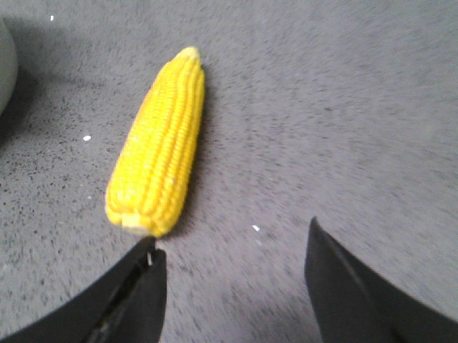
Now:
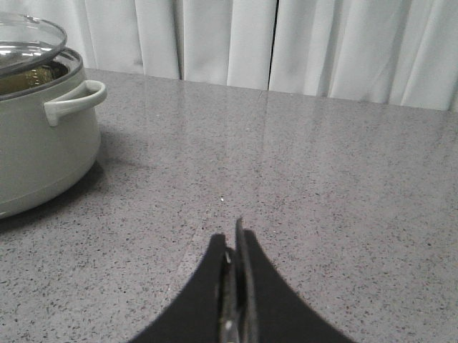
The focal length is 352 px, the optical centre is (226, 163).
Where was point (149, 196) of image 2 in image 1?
[98, 136]
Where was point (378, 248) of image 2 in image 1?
[411, 194]
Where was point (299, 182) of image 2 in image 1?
[304, 91]
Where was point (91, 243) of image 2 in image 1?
[23, 221]
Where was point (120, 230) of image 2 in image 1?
[62, 196]
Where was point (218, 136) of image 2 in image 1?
[190, 20]
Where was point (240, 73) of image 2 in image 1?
out of view
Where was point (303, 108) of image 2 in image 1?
out of view
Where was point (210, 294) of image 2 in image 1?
on the gripper
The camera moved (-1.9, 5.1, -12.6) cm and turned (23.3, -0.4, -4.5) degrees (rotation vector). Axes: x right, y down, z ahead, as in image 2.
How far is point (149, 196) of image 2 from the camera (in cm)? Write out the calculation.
Match in image 1: (98, 136)
Lens distortion: small
Corrected for the turn = (98, 136) rotated by (-23.3, 0.4, 4.5) degrees = (92, 273)
Disparity in y = 273 - 196 = 77 px
Pixels from centre = 273 - 163 = 110 px
Depth = (focal length * move down - pixels from centre * move ahead) / disparity = (352 * 5.1 - 110 * (-12.6)) / 77 = (1795.2 - (-1386)) / 77 = 3181.2 / 77 = 41.3 cm
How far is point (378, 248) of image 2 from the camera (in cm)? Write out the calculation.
Match in image 1: (411, 194)
Lens distortion: small
Corrected for the turn = (411, 194) rotated by (-23.3, 0.4, 4.5) degrees = (431, 371)
Disparity in y = 371 - 248 = 123 px
Pixels from centre = 371 - 163 = 208 px
Depth = (focal length * move down - pixels from centre * move ahead) / disparity = (352 * 5.1 - 208 * (-12.6)) / 123 = (1795.2 - (-2620.8)) / 123 = 4416 / 123 = 35.9 cm
